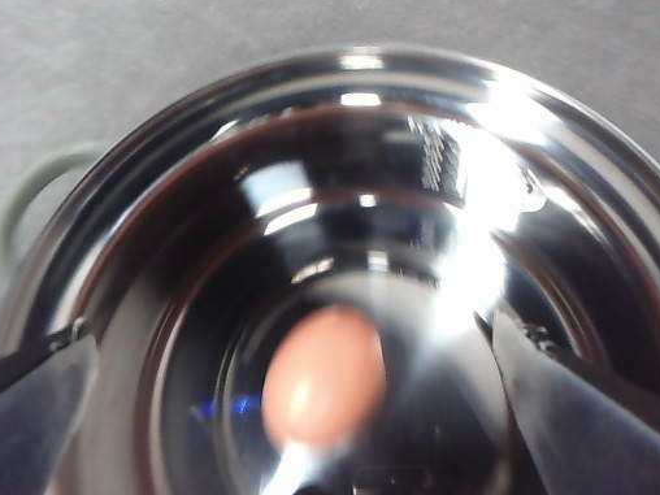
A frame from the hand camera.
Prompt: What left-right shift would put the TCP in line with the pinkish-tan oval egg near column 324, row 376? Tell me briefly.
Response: 0.009 m right, roughly.

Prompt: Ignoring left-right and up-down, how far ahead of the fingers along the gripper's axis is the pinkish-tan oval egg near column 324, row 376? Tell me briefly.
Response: 0.072 m from the fingertips.

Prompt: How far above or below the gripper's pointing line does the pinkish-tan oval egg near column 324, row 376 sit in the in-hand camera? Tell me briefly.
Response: Nudge it 0.063 m down.

